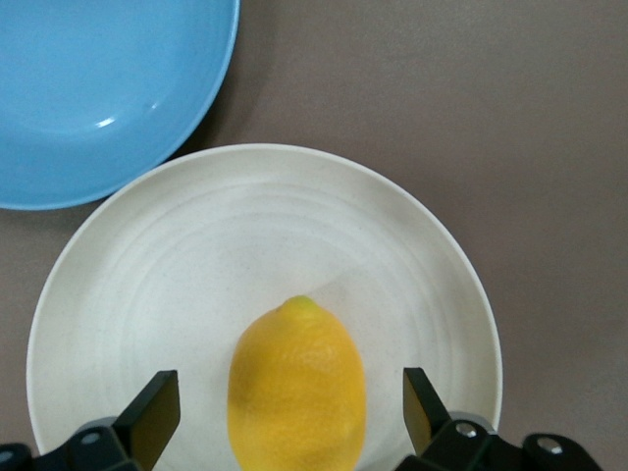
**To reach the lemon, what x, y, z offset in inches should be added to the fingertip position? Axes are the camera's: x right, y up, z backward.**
(0.1, -0.1, 0.1)

